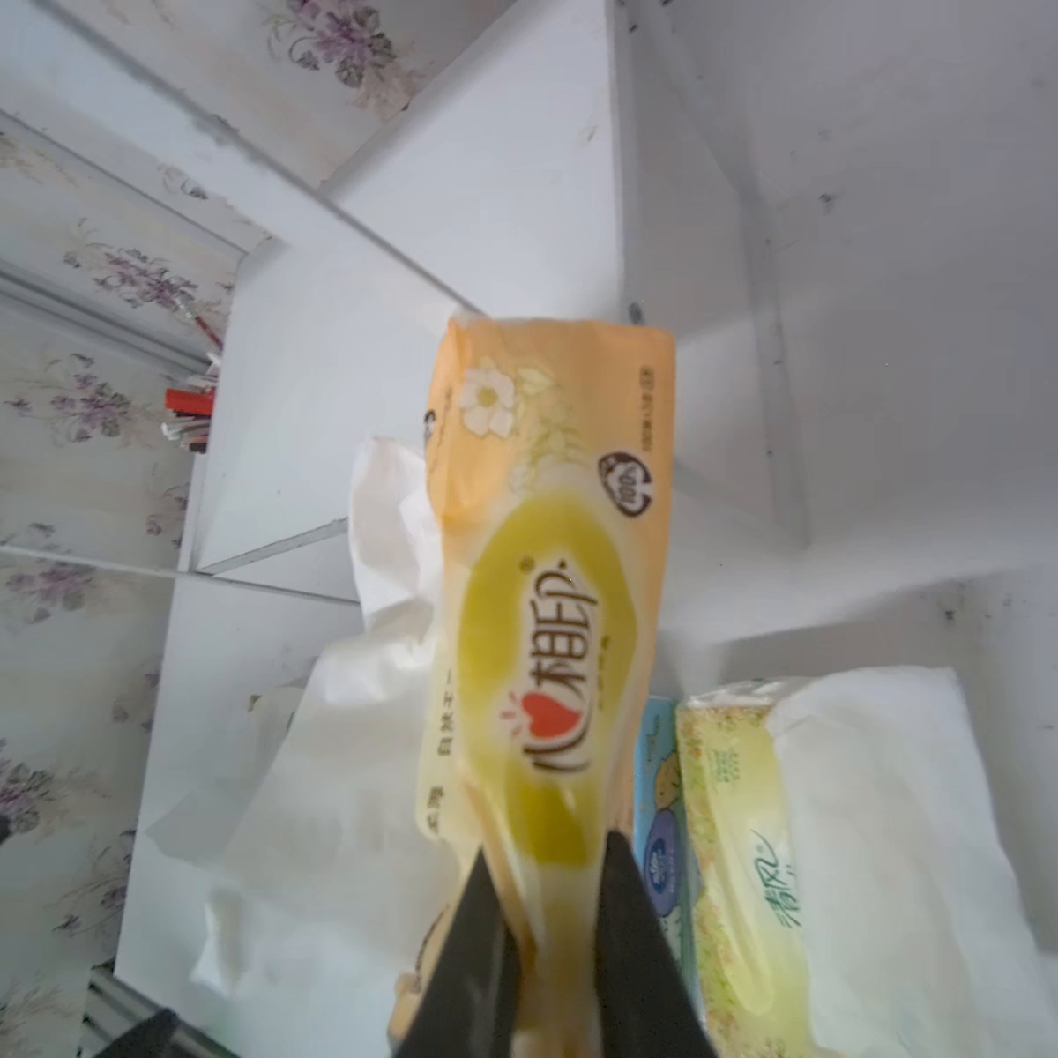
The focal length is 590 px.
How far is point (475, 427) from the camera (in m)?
0.096
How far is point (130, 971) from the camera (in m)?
0.629
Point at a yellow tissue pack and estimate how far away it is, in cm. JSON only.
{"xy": [750, 949], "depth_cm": 23.2}
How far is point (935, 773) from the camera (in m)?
0.206
